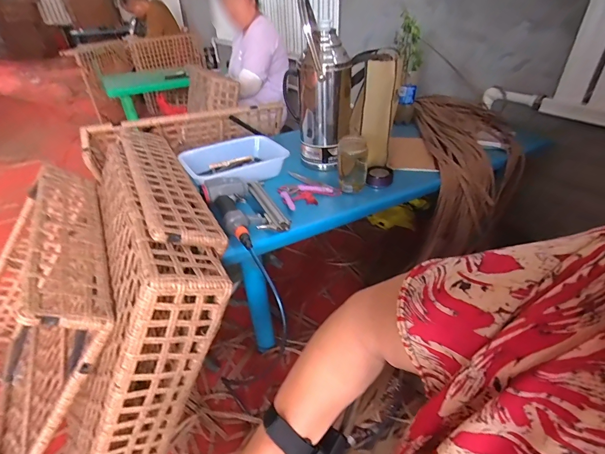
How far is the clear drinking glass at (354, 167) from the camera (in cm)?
88.9
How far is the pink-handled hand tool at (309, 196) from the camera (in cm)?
91.7
